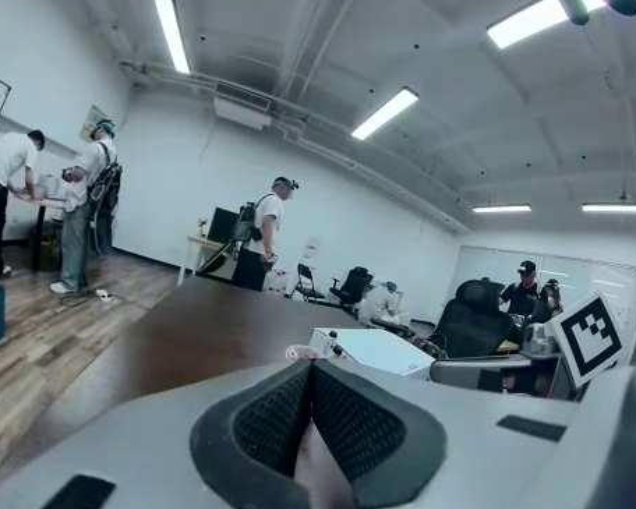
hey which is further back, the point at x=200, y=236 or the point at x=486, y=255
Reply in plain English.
The point at x=486, y=255.
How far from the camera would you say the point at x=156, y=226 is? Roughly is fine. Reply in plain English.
Close to 3.1 meters.
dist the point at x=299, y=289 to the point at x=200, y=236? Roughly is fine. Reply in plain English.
It's about 1.7 meters.
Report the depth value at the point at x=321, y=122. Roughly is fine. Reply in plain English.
Its depth is about 3.4 meters.
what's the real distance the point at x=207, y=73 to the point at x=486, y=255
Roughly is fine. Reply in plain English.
Just about 7.0 meters.
